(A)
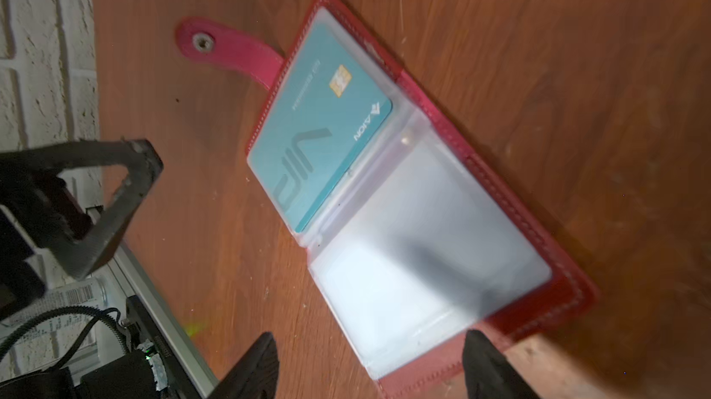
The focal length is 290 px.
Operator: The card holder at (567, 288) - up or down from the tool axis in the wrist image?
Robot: up
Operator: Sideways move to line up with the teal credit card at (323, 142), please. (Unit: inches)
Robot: left 0.8
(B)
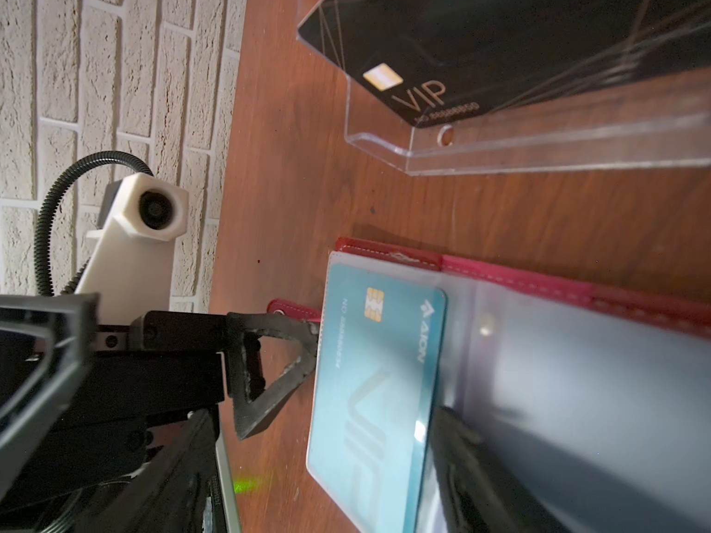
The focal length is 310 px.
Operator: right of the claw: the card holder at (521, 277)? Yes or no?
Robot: Yes
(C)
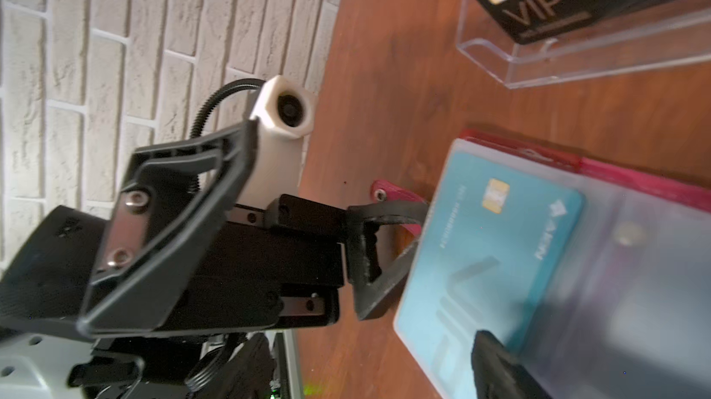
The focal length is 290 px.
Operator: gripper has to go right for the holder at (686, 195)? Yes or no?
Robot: Yes
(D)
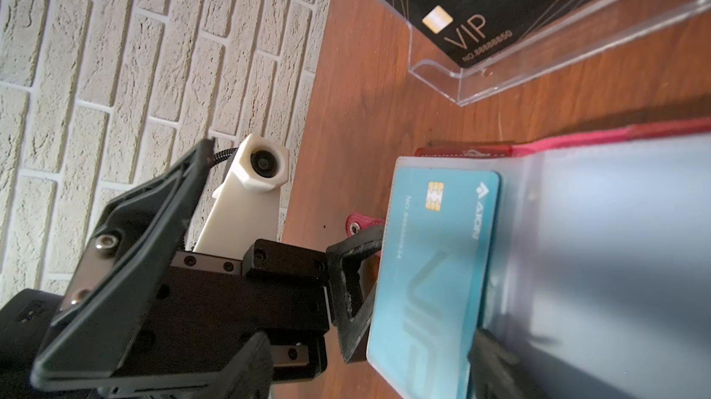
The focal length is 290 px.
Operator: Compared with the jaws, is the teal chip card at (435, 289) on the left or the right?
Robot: right
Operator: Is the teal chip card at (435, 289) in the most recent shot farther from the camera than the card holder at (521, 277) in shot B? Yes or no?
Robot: Yes
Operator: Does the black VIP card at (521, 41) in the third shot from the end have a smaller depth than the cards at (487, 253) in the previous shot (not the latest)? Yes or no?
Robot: Yes
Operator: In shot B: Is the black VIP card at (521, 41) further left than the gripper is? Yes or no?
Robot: No
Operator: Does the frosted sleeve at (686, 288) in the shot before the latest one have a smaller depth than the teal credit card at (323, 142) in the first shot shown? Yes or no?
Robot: Yes
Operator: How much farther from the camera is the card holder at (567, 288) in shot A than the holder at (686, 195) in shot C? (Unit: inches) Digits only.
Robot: 0.9
